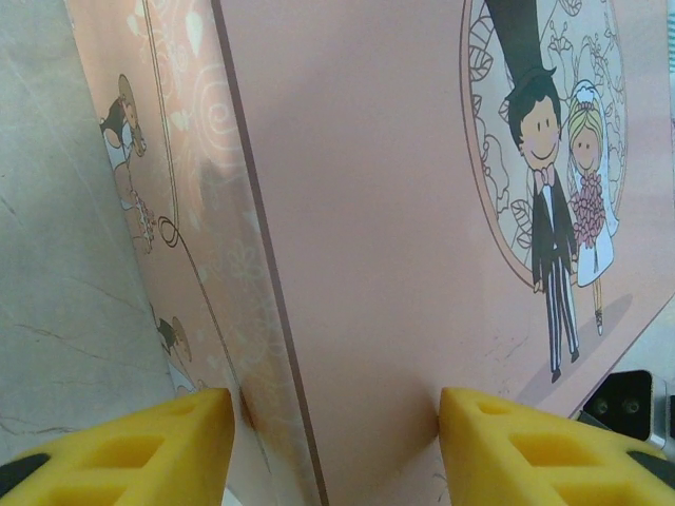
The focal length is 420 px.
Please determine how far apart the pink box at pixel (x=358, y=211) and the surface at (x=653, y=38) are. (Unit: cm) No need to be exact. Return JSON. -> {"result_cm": 18}
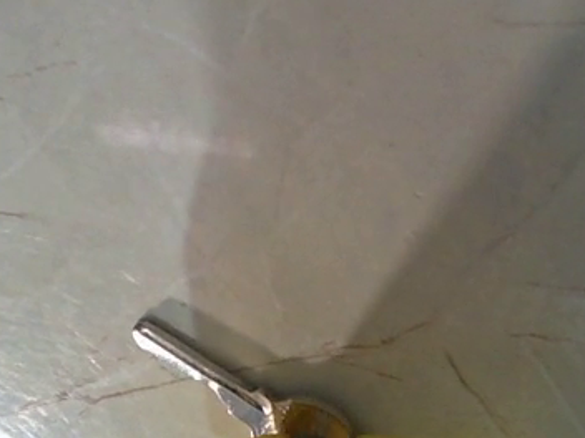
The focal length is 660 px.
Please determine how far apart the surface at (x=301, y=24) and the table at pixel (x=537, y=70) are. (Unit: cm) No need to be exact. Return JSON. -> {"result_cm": 2}
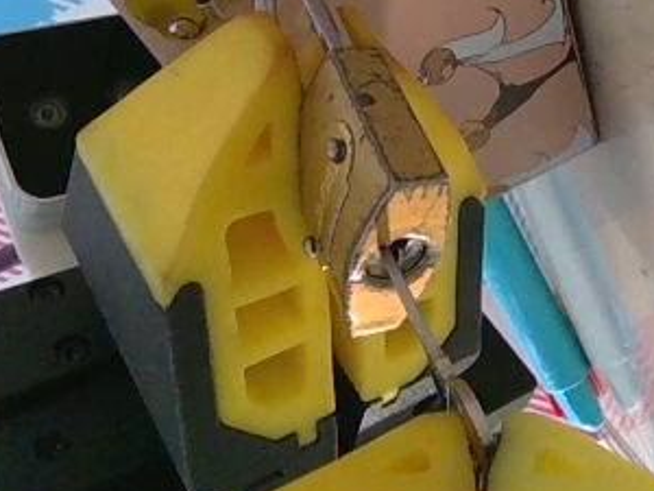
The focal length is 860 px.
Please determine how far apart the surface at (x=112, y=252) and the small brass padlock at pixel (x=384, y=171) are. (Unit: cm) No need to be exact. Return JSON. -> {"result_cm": 5}
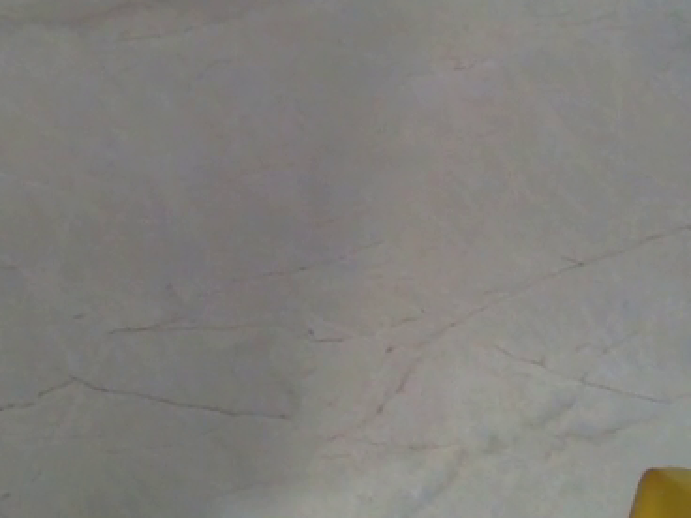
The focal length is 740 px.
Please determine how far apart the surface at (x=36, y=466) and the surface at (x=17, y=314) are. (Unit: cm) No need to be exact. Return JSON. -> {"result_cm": 4}
